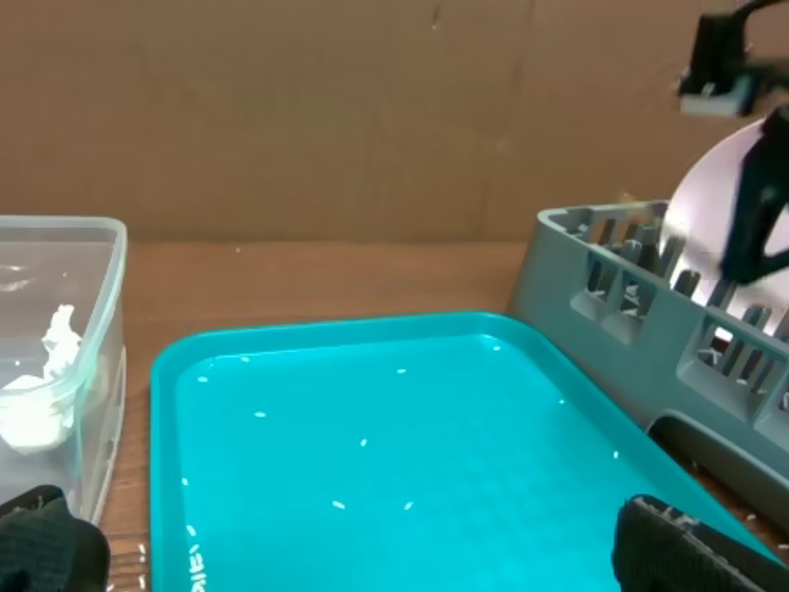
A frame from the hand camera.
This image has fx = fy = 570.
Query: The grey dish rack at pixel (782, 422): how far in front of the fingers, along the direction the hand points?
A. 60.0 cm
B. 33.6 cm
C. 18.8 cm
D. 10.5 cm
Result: C.
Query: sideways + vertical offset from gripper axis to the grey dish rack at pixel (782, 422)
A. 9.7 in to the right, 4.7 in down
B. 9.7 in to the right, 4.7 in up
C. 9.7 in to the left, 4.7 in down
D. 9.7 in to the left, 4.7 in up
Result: A.
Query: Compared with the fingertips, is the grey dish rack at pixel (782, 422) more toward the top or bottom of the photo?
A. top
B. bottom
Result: A.
